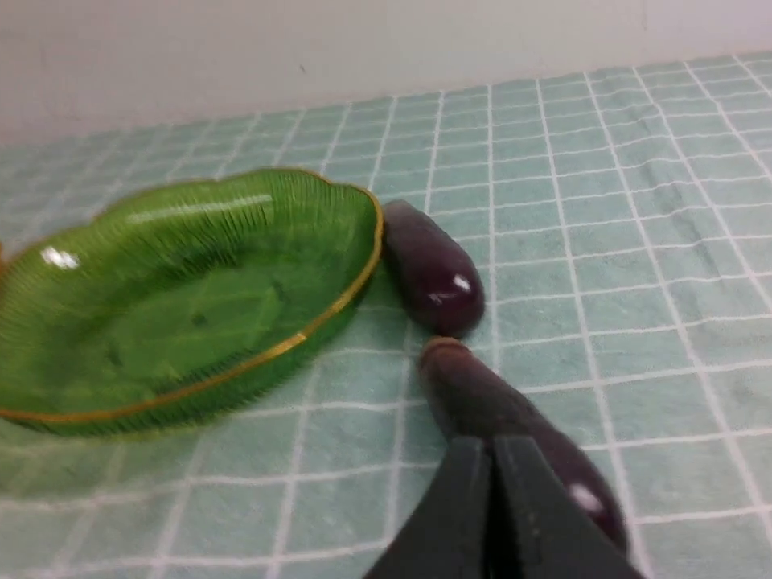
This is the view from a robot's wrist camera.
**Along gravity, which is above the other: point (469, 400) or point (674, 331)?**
point (469, 400)

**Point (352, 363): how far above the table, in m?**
0.000

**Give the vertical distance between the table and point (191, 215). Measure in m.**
0.028

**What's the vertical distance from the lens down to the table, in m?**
0.235

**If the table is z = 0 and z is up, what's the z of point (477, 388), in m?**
0.037

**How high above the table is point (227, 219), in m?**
0.021

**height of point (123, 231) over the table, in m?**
0.031

